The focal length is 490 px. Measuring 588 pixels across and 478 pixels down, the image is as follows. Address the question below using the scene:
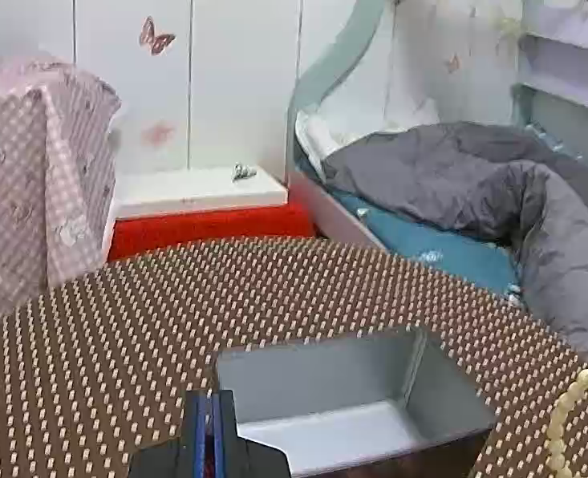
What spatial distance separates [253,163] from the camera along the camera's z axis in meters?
1.85

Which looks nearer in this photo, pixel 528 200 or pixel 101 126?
pixel 528 200

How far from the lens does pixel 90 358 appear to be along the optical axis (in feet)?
1.15

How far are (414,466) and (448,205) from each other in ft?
3.82

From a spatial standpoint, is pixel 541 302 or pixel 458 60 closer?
pixel 541 302

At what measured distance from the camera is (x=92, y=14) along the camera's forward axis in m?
1.41

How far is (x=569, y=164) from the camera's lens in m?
1.46

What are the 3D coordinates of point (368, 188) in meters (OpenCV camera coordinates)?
(0.224, -0.152, 1.467)

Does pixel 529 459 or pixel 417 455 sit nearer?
pixel 417 455

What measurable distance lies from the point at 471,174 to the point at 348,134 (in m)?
0.56

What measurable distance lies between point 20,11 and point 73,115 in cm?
60.0

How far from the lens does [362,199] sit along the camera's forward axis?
1472 millimetres

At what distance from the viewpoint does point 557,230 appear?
961mm

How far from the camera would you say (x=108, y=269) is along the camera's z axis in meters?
0.47

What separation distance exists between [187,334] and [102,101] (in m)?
1.18

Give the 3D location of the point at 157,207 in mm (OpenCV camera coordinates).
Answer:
(-414, -101, 1477)

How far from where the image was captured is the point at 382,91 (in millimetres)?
1886

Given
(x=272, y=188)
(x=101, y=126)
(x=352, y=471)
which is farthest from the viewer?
(x=272, y=188)

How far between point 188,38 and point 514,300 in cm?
128.5

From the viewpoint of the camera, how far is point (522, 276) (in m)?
1.08

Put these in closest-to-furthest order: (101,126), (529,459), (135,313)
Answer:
1. (529,459)
2. (135,313)
3. (101,126)

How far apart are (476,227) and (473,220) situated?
21 mm

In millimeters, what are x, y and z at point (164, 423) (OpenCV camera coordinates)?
(-83, 122, 304)
